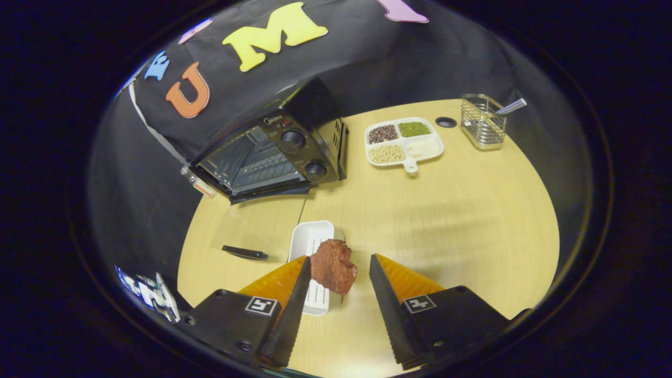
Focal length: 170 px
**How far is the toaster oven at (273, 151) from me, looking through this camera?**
roughly 46.5 cm

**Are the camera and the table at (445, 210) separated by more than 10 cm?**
yep

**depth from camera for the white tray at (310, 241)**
roughly 25.1 cm

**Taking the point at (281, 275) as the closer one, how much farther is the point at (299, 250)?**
roughly 12.9 cm

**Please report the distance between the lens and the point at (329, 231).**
roughly 24.3 cm

